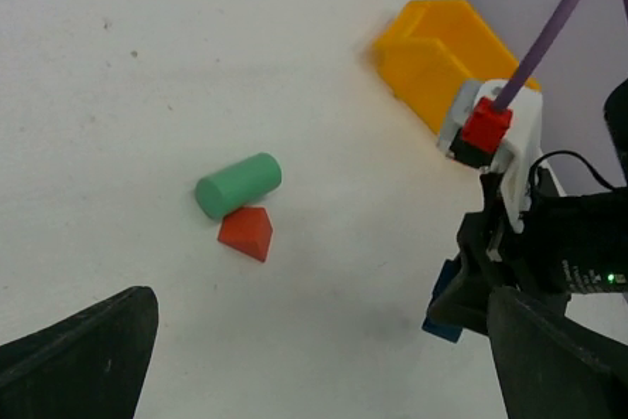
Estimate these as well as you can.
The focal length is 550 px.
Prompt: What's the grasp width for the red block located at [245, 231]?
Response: 3.5cm.

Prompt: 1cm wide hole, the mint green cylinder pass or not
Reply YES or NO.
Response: NO.

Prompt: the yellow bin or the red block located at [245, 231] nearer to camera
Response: The red block.

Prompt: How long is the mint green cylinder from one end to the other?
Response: 6.5cm.

